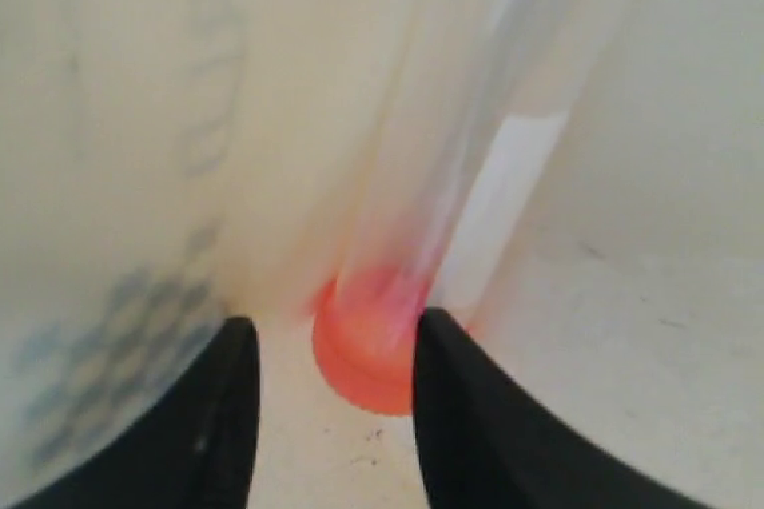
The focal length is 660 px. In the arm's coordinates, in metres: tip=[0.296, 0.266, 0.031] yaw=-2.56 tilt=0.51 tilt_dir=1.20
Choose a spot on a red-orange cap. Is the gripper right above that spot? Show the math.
Red-orange cap: pixel (371, 361)
Spot straight below the gripper: (389, 260)
Offset right in the image ≈ 0.001 m
Offset up in the image ≈ -0.022 m
Image right, in the arm's axes = (cos(yaw), sin(yaw)) = (cos(-2.56), sin(-2.56)) = (-0.836, -0.549)
Image up, in the arm's axes = (-sin(yaw), cos(yaw)) = (0.549, -0.836)
Move = offset right × image right + offset up × image up = 0.001 × (-0.836, -0.549) + (-0.022) × (0.549, -0.836) = (-0.013, 0.018) m
Goal = tip + move = (0.296, 0.266) + (-0.013, 0.018) = (0.283, 0.284) m
Distance to move = √((-0.013)² + 0.018²) = 0.022 m
Lined up (within 0.02 m)? 0.022 ≥ 0.02, so no
